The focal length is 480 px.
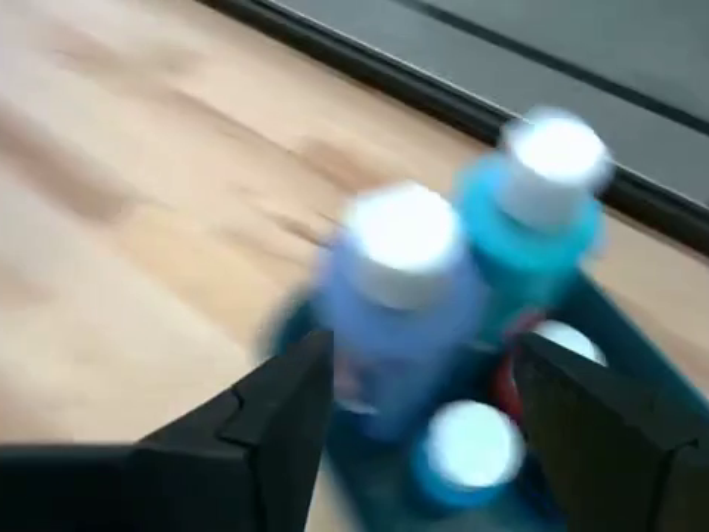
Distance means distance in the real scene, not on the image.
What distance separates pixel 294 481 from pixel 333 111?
1.119 feet

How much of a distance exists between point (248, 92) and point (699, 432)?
1.280 ft

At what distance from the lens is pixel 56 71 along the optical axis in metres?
0.402

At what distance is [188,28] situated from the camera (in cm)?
43.3

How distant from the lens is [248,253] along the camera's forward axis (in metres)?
0.311

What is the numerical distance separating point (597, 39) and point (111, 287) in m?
1.918

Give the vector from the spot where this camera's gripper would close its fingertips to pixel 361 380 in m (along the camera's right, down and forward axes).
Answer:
(-0.014, 0.019, 0.049)

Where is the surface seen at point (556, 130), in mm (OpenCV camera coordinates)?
(59, -39, 135)

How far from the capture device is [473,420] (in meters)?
0.156

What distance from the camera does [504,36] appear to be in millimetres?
1694

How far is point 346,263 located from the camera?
133 millimetres

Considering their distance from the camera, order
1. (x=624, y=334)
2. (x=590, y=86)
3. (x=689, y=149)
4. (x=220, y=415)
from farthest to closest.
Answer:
(x=590, y=86), (x=689, y=149), (x=624, y=334), (x=220, y=415)

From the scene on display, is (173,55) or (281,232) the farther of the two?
(173,55)

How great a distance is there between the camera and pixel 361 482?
0.778ft

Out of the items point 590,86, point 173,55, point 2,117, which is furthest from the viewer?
point 590,86

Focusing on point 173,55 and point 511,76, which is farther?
point 511,76

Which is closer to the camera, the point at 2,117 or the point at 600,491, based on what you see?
the point at 600,491

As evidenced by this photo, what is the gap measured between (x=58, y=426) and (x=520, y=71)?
5.480ft

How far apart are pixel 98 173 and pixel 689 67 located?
1.967 metres

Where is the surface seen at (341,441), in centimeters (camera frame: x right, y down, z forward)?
(-0.6, 9.0, 24.7)

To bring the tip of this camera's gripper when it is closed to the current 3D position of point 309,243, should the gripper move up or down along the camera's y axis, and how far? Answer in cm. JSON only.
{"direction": "up", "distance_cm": 3.4}

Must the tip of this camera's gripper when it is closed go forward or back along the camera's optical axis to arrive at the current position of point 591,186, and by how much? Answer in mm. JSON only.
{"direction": "forward", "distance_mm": 25}

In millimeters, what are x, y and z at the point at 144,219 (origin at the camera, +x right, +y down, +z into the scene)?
(-139, -31, 325)

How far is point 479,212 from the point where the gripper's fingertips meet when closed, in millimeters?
61

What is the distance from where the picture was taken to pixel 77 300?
0.963 ft

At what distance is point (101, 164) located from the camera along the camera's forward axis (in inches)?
13.78

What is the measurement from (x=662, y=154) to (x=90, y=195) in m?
1.593
